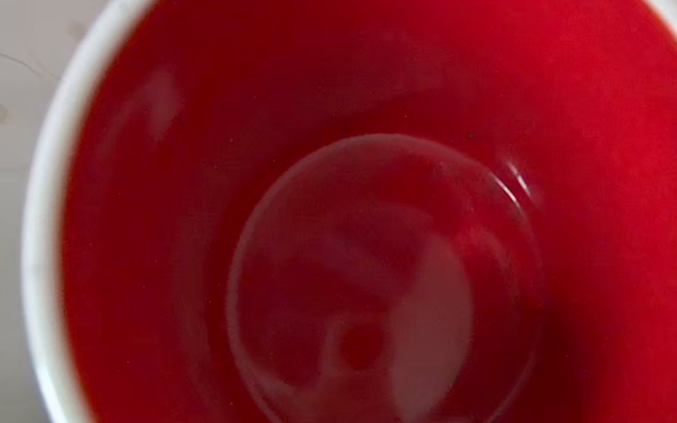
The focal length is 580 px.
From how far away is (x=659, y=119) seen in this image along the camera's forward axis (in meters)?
0.074

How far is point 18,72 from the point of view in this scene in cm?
65.8

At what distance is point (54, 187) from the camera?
66 mm

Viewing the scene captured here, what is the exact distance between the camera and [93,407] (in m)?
0.062

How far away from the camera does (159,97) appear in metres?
0.080

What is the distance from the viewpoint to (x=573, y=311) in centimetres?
10.2

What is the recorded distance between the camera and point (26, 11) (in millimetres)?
660

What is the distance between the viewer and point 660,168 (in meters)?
0.077

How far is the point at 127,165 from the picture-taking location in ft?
0.258
